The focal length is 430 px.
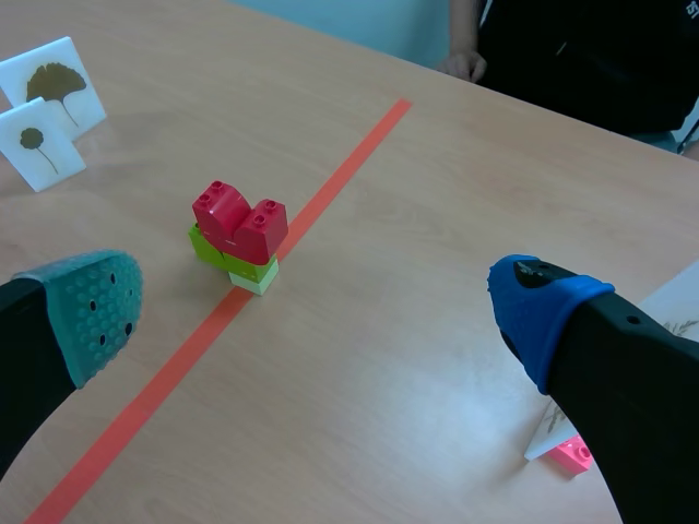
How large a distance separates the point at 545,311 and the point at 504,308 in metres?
0.016

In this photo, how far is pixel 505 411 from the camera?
1.120 ft

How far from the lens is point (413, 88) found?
595 mm

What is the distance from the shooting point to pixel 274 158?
496 mm

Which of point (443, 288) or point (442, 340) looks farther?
point (443, 288)

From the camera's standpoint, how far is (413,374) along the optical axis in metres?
0.355

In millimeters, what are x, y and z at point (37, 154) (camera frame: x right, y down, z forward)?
(-321, -106, 424)

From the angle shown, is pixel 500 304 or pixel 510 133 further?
pixel 510 133

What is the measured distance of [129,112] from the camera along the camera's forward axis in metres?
0.530

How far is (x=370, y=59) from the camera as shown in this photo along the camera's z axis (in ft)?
2.082

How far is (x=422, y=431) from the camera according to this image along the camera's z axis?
329 mm

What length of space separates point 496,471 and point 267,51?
60.9 centimetres

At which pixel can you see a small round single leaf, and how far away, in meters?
(31, 138), 0.411 meters

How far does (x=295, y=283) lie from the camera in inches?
15.70

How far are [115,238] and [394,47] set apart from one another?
0.908m

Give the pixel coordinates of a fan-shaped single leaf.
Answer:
(57, 81)

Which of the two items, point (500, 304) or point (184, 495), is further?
point (184, 495)

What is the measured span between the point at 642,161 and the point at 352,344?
1.480 feet

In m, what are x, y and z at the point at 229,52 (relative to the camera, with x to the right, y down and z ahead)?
(-0.185, -0.303, 0.621)
